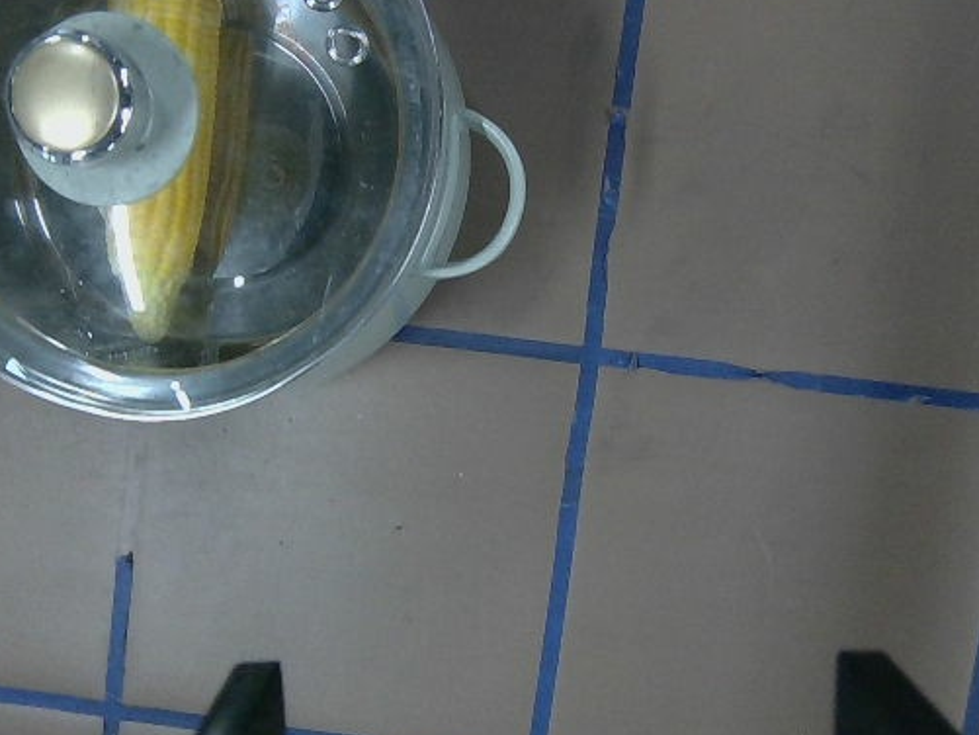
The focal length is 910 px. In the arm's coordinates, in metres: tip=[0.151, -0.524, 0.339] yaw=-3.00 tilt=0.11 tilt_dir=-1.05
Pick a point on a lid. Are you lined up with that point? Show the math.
Lid: pixel (155, 94)
Going straight down, the gripper lands at: (536, 445)
Gap right in the picture ≈ -0.134 m
Gap up in the picture ≈ 0.148 m
Picture right, in the arm's axes = (cos(yaw), sin(yaw)) = (cos(-3.00), sin(-3.00)) = (-0.990, -0.141)
Picture up, in the arm's axes = (-sin(yaw), cos(yaw)) = (0.141, -0.990)
Move = gap right * picture right + gap up * picture up = -0.134 * (-0.990, -0.141) + 0.148 * (0.141, -0.990) = (0.154, -0.128) m
New position = tip + move = (0.151, -0.524) + (0.154, -0.128) = (0.305, -0.652) m
Length of the move = sqrt(0.154^2 + (-0.128)^2) = 0.200 m
Lined up (within 0.02 m)? 0.200 >= 0.02, so no
